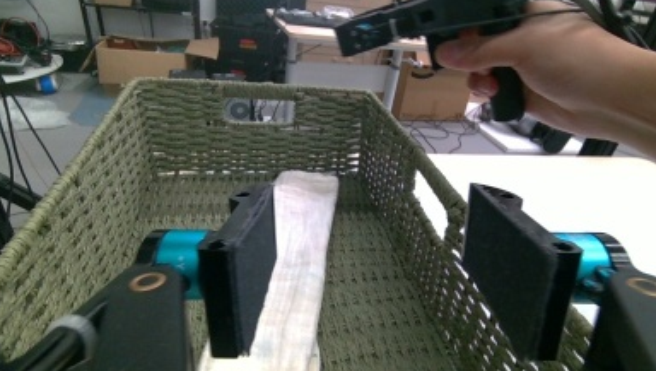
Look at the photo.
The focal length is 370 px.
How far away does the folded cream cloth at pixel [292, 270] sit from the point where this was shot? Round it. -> 31 cm.
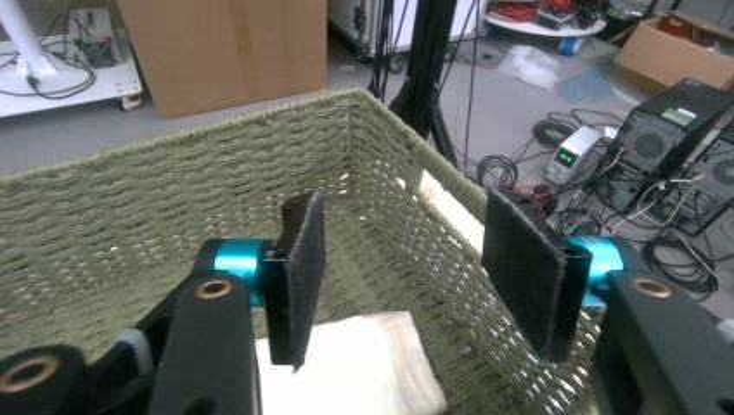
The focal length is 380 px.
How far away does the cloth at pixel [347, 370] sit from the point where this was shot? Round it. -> 24 cm.
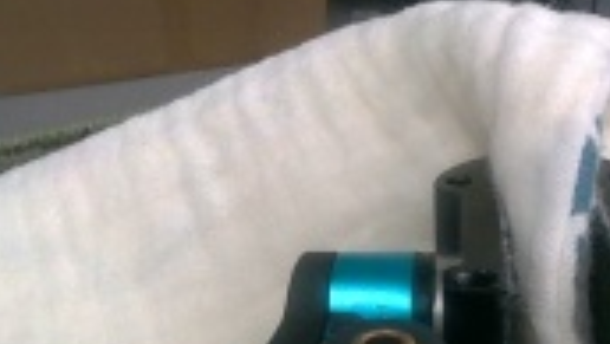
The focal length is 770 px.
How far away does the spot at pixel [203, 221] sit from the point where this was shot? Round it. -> 17 cm.
